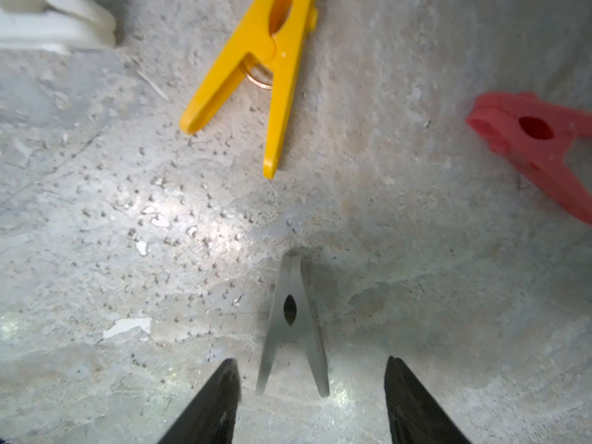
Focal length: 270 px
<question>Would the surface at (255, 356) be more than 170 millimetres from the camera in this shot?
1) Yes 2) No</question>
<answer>2)</answer>
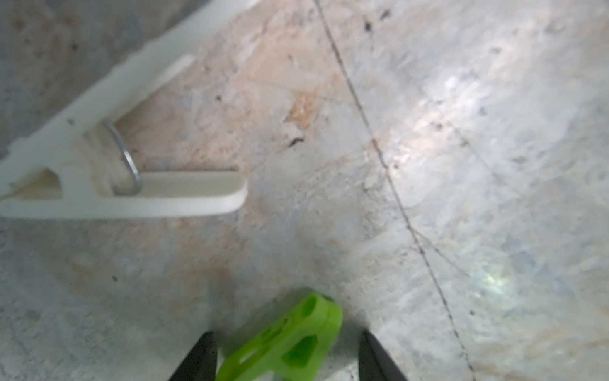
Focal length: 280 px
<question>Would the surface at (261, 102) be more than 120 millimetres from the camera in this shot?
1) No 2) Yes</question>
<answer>1)</answer>
